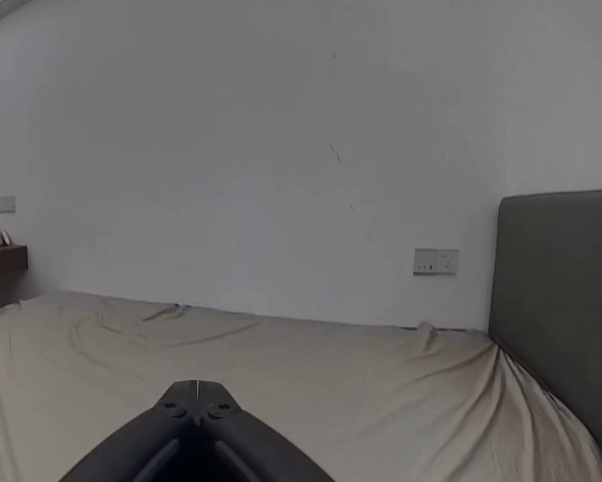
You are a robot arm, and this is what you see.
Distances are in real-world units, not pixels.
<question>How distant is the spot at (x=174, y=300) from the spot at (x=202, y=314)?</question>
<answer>~0.18 metres</answer>
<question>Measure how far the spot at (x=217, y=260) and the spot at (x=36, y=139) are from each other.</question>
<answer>~1.24 metres</answer>
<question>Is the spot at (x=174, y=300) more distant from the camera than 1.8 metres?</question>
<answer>no</answer>
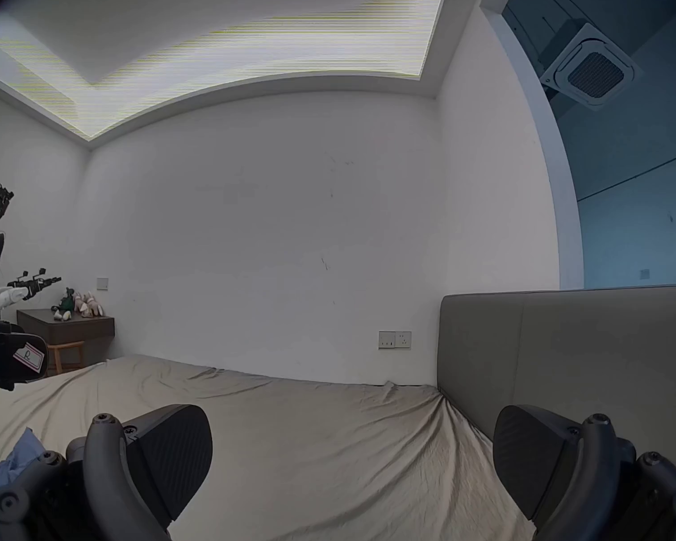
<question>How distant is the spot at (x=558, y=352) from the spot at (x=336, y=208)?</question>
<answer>~1.24 metres</answer>
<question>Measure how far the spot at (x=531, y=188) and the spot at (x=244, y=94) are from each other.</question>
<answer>~1.86 metres</answer>
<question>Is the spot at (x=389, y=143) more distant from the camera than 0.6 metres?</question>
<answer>yes</answer>
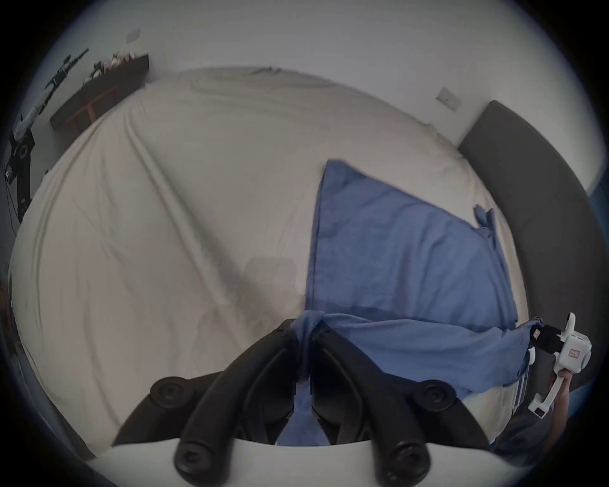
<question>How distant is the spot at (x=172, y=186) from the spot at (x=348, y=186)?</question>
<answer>~0.26 metres</answer>
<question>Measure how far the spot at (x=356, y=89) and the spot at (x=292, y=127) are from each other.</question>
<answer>~0.77 metres</answer>
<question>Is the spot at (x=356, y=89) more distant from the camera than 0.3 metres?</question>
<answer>yes</answer>
